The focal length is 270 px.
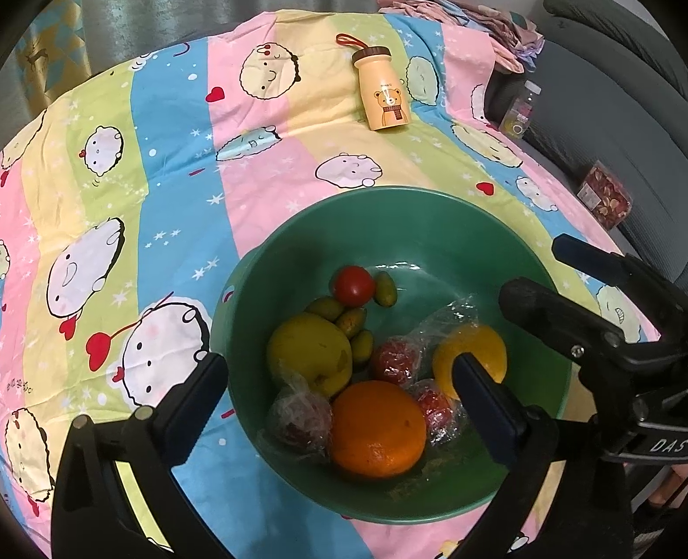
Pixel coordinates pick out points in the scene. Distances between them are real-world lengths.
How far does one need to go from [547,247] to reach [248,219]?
1.189 feet

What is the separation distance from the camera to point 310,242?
0.604 feet

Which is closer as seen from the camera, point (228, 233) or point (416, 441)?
point (416, 441)

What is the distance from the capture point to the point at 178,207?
281mm

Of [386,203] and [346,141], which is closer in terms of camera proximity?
[386,203]

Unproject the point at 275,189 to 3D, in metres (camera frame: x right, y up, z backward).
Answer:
(-0.076, 0.100, -0.283)

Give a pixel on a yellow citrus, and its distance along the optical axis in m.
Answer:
[484, 346], 0.151 m

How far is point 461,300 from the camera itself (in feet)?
0.714

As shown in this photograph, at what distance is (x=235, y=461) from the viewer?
0.490 ft

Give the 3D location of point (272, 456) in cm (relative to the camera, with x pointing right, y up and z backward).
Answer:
(-3.2, -7.9, -9.9)

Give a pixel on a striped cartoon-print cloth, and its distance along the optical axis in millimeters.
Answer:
(166, 167), 318 millimeters

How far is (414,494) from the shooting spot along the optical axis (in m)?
0.102

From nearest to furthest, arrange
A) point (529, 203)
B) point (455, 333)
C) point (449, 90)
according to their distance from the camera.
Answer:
point (455, 333), point (529, 203), point (449, 90)

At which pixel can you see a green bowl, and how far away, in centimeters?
(386, 237), 21.3 centimeters

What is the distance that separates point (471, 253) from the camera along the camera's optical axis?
7.78 inches

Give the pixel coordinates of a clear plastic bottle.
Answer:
(521, 107)

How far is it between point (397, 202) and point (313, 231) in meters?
0.065

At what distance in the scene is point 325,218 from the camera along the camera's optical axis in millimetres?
180

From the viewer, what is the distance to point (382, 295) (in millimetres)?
212

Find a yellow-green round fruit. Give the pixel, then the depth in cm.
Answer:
[308, 358], 14.5 cm

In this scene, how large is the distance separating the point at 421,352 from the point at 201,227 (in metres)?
0.249

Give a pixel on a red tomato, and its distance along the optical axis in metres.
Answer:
(353,285), 0.205 metres

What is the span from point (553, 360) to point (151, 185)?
0.499 m
